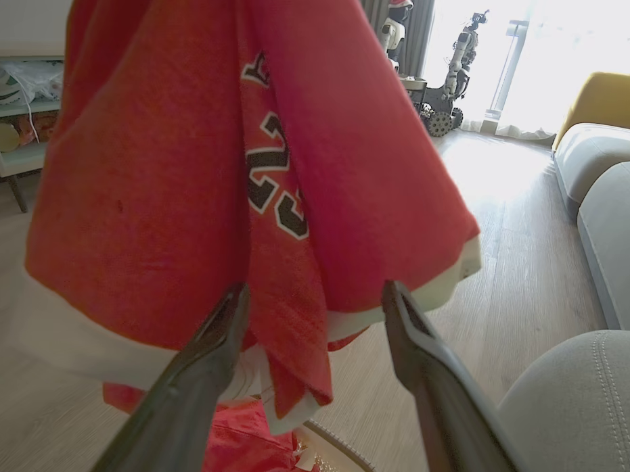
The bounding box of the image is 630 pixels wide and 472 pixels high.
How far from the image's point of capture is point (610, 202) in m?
1.16

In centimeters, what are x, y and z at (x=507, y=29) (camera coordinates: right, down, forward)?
(187.5, -202.0, 327.4)

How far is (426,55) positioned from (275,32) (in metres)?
4.08

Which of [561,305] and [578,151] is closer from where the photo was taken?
[561,305]

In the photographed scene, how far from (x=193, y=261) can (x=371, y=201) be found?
69 mm

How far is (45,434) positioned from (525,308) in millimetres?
1154

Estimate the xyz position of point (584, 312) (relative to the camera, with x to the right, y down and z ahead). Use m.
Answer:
(0.797, 0.228, 0.992)

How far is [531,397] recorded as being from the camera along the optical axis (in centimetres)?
41.5

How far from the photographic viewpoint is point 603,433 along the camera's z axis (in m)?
0.29

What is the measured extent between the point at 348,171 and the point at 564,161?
7.888 feet

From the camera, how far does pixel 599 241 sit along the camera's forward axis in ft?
3.64

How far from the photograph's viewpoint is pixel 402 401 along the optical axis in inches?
26.35

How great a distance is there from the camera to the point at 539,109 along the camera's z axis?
10.996ft

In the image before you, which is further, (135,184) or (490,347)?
(490,347)

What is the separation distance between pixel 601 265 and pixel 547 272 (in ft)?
0.54

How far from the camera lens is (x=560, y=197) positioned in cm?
193.6

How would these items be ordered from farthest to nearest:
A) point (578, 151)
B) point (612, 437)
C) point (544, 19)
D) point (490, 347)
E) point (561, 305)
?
point (544, 19), point (578, 151), point (561, 305), point (490, 347), point (612, 437)

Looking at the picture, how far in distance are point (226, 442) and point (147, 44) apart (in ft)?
1.48

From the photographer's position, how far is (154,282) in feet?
0.40

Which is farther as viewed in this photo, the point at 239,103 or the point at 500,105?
the point at 500,105

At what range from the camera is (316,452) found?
0.44 m

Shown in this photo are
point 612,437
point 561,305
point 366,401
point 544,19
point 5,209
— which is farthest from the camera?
point 544,19

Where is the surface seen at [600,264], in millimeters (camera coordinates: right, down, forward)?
(888, 90, 1043)
